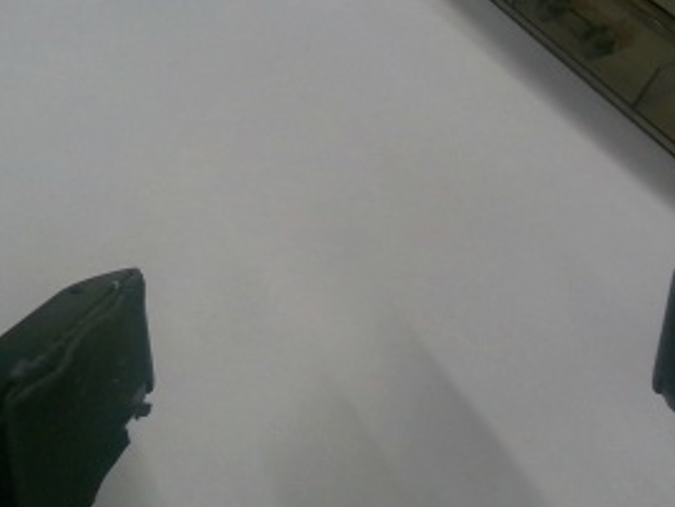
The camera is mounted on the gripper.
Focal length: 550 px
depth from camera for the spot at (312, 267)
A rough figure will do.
roughly 159 millimeters
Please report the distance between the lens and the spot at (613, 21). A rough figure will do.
roughly 197 millimeters
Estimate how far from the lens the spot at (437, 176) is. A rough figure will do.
roughly 183 millimeters
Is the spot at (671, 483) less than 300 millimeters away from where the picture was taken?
yes
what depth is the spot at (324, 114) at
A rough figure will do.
roughly 195 millimeters
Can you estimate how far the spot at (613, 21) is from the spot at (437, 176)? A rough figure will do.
roughly 92 millimeters
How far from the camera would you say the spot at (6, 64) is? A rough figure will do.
roughly 197 millimeters
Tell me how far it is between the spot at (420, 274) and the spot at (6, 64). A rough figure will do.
roughly 164 millimeters
